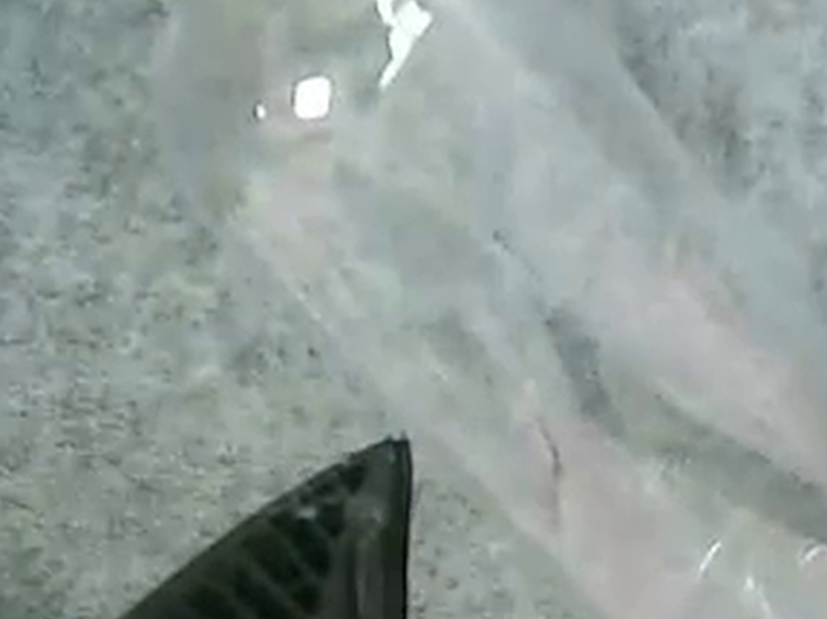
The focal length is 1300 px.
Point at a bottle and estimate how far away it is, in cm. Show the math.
Pixel: (396, 113)
Edge pixels: (364, 373), (652, 107)
Size in pixels = √((652 - 364)² + (373 - 107)²) = 392 px
True size ≈ 5.0 cm
Depth = focal length · true size / size in pixels = 1300 · 5.0 / 392 = 16.6 cm
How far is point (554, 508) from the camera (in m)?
0.176
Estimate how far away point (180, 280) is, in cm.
16.1
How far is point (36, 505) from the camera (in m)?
0.176
